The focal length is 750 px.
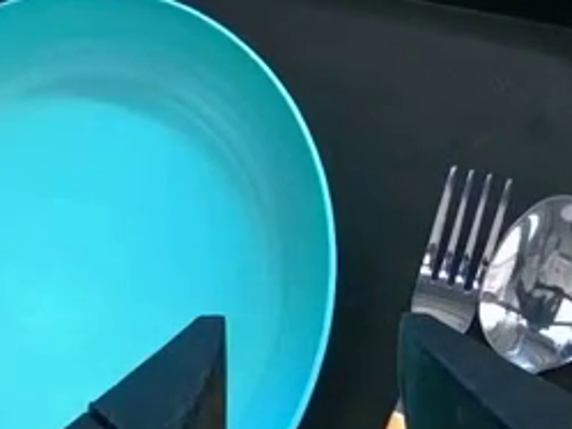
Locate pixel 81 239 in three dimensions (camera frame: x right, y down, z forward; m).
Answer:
(-0.091, 0.011, 0.326)

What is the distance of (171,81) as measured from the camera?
32.4 cm

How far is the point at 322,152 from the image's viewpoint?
1.029ft

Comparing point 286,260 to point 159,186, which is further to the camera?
point 159,186

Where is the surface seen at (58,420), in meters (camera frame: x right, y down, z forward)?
(-0.095, 0.086, 0.305)

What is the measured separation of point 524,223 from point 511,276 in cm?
1.9

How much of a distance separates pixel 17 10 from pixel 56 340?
150 mm

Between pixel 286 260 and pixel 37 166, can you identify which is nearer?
pixel 286 260

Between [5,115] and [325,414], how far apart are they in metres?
0.20

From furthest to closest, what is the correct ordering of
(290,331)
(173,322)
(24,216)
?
(24,216)
(173,322)
(290,331)

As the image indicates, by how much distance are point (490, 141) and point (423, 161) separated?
0.088ft

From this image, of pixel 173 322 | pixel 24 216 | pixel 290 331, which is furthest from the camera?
pixel 24 216

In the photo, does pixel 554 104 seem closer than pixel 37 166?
Yes

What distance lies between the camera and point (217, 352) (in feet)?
0.29

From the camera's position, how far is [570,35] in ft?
0.99

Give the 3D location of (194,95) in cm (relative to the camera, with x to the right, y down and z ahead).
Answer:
(-4.0, -5.2, 32.1)

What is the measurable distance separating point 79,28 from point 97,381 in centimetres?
15.7

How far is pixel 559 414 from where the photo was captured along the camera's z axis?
0.07m

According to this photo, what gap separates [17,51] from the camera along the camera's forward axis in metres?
0.34

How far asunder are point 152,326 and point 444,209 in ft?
0.42

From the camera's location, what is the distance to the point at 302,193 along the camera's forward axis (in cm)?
28.3

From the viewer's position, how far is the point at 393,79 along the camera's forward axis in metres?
0.32

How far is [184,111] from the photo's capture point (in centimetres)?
32.4
